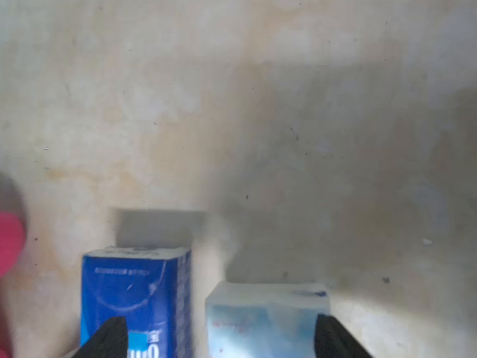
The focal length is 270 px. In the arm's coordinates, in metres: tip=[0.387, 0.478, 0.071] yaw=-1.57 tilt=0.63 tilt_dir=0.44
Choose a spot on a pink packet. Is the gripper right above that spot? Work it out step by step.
Pink packet: pixel (267, 330)
Where the gripper would land: (223, 314)
Gap right in the image ≈ 0.017 m
Gap up in the image ≈ -0.004 m
Image right, in the arm's axes = (cos(yaw), sin(yaw)) = (cos(-1.57), sin(-1.57)) = (0.001, -1.000)
Image up, in the arm's axes = (-sin(yaw), cos(yaw)) = (1.000, 0.001)
Move = gap right · image right + gap up · image up = 0.017 · (0.001, -1.000) + (-0.004) · (1.000, 0.001) = (-0.004, -0.017) m
New position = tip + move = (0.387, 0.478) + (-0.004, -0.017) = (0.383, 0.461) m
Length of the move = √((-0.004)² + (-0.017)²) = 0.017 m
Lined up (within 0.02 m)? 0.017 < 0.02, so yes
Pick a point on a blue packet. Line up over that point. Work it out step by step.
Blue packet: pixel (135, 297)
Where the gripper would land: (223, 314)
Gap right in the image ≈ -0.042 m
Gap up in the image ≈ 0.002 m
Image right, in the arm's axes = (cos(yaw), sin(yaw)) = (cos(-1.57), sin(-1.57)) = (0.001, -1.000)
Image up, in the arm's axes = (-sin(yaw), cos(yaw)) = (1.000, 0.001)
Move = gap right · image right + gap up · image up = -0.042 · (0.001, -1.000) + 0.002 · (1.000, 0.001) = (0.002, 0.042) m
New position = tip + move = (0.387, 0.478) + (0.002, 0.042) = (0.389, 0.520) m
Length of the move = √(0.002² + 0.042²) = 0.042 m
Lined up to begin with (within 0.02 m)? 0.042 ≥ 0.02, so no
